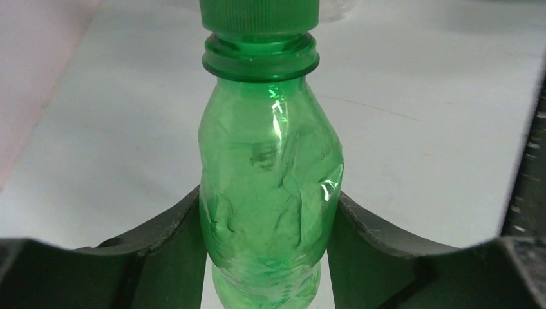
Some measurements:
- Depth to the surface at (335, 212), please.
- Looks like 0.109 m.
- Depth to the surface at (192, 28), please.
- Looks like 0.449 m.
- Depth to the surface at (376, 94), please.
- Looks like 0.332 m.
- Depth to the surface at (188, 134), please.
- Looks like 0.397 m.
- Depth to the surface at (24, 43), please.
- Looks like 0.475 m.
